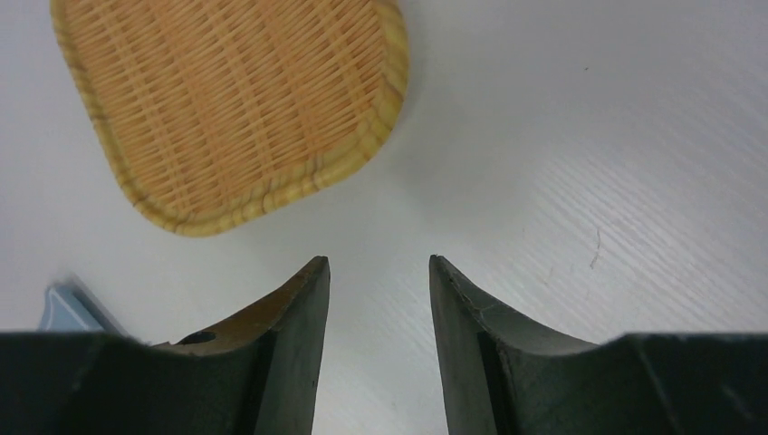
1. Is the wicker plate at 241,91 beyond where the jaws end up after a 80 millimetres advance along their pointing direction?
Yes
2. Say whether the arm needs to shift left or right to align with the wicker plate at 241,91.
Left
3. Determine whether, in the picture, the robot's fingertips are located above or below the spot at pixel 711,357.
Above
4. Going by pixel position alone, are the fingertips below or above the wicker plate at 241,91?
Below
